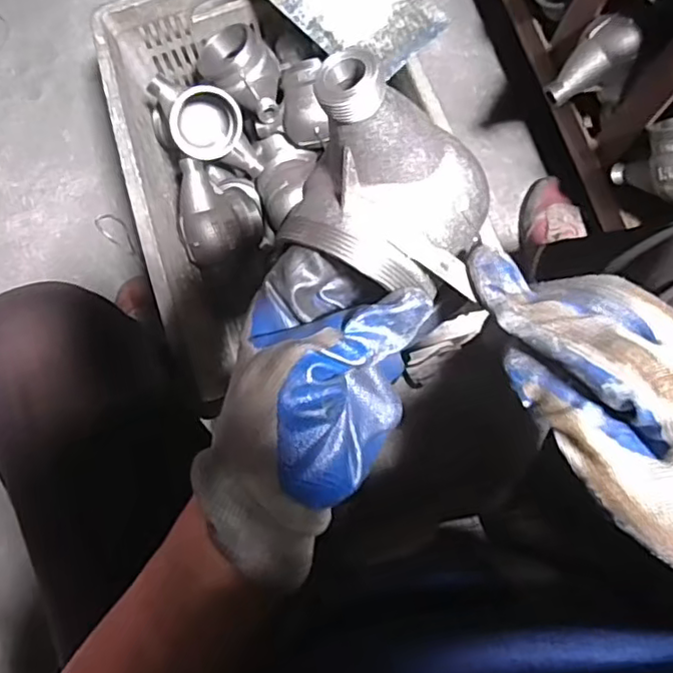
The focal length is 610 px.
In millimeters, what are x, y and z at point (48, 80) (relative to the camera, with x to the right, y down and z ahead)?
(-463, -411, 896)

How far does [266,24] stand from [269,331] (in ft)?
2.05

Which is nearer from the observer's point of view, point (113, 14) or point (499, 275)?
point (499, 275)

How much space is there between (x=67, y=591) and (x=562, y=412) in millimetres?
306

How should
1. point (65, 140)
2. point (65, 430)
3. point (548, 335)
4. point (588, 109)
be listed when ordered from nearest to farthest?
point (548, 335), point (65, 430), point (588, 109), point (65, 140)

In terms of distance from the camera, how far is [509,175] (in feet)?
2.89

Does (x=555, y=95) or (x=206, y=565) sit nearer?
(x=206, y=565)

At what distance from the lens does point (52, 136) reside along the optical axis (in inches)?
34.52

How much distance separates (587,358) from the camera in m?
0.23

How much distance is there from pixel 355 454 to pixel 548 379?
3.41 inches

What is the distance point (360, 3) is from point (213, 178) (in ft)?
0.90

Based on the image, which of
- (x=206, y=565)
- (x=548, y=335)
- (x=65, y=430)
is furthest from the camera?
(x=65, y=430)

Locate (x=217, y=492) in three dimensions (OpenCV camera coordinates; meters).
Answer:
(-0.051, 0.064, 0.265)

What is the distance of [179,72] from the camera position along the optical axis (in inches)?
29.49

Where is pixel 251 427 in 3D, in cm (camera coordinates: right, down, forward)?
(-3.5, 3.6, 25.3)

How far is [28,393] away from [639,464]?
0.32 metres

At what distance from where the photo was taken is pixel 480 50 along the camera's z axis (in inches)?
36.04

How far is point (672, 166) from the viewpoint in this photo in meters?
0.59

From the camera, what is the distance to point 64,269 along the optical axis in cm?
84.4

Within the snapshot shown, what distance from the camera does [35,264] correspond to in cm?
84.7

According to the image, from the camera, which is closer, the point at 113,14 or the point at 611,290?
the point at 611,290

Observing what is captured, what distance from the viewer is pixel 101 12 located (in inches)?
24.41
